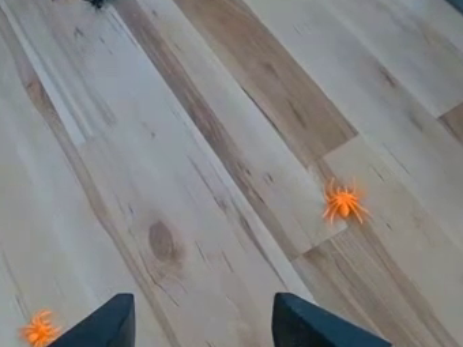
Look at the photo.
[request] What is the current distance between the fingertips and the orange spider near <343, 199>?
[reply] approximately 213 millimetres
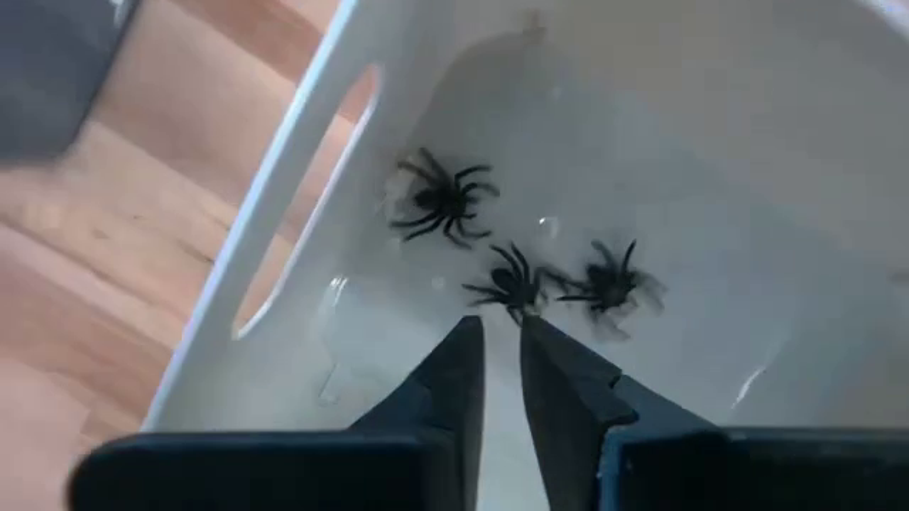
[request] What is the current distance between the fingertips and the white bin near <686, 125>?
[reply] approximately 89 millimetres
